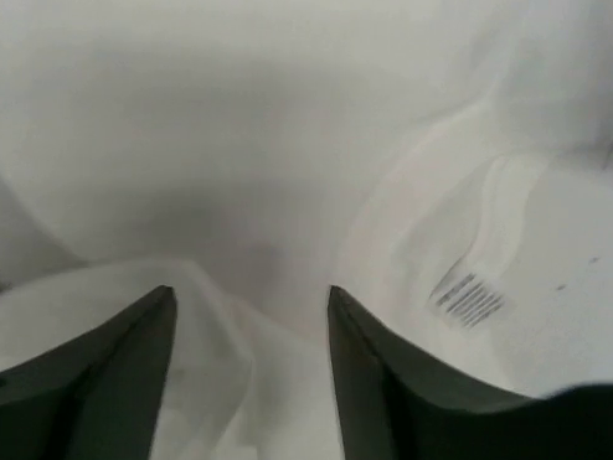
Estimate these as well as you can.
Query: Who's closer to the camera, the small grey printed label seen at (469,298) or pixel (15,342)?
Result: pixel (15,342)
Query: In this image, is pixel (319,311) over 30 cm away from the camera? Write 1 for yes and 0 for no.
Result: 0
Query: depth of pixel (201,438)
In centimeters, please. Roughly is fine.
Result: 22 cm
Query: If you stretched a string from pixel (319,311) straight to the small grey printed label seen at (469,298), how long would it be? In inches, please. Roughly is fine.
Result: 3 in
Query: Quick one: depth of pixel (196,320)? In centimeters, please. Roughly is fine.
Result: 20 cm
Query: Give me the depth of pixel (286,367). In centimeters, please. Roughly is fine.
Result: 22 cm
